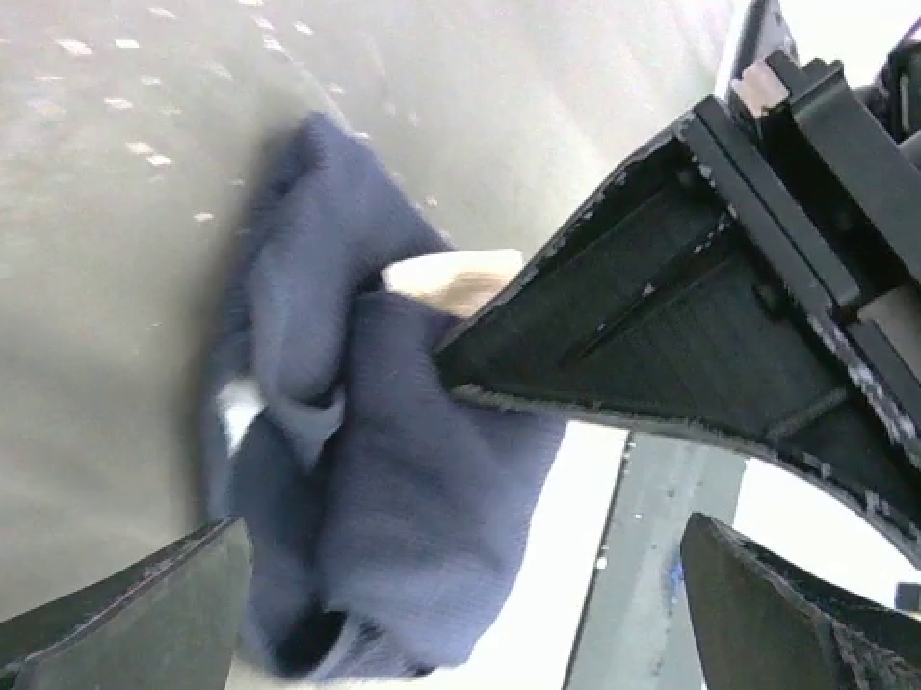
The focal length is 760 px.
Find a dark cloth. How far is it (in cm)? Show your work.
Position in the image: (384, 496)
Opposite edges: (210, 366), (545, 475)
Size in the image = sqrt((545 - 210)^2 + (475 - 366)^2) = 352 px
Physical size: about 8.4 cm
Depth = focal length * physical size / size in the image = 760 * 8.4 / 352 = 18.1 cm
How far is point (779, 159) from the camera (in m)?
0.144
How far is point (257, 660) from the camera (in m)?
0.181
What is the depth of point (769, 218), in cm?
13.5
